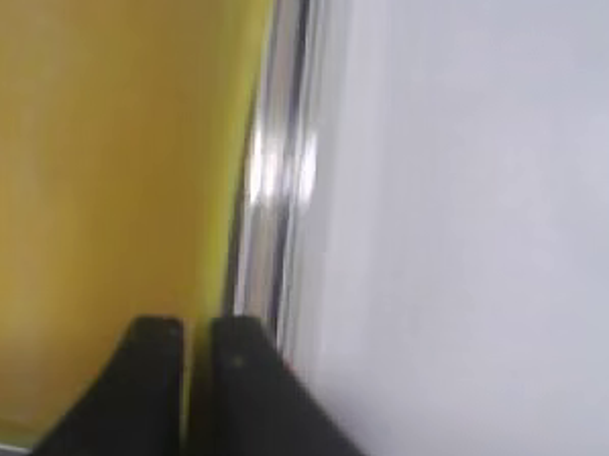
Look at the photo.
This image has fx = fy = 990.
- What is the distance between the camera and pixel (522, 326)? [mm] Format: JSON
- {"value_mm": 190}
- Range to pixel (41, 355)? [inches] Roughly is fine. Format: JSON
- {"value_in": 7}
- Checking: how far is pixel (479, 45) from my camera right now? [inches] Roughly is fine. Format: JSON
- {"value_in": 8}
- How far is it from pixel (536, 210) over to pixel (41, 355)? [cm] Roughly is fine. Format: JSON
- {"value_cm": 9}
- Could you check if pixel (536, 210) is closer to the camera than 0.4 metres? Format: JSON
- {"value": true}
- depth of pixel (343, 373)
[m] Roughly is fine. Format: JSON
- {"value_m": 0.20}
